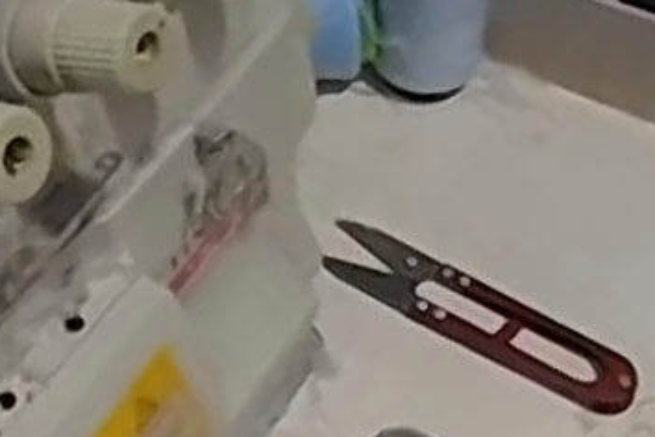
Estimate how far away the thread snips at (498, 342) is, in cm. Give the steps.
Edges: (326, 256), (630, 408)
True span ≈ 11.8 cm
Span in pixels = √((630 - 326)² + (408 - 256)²) = 340 px
Focal length ≈ 1260 px
Depth = focal length · true span / span in pixels = 1260 · 11.8 / 340 = 43.7 cm
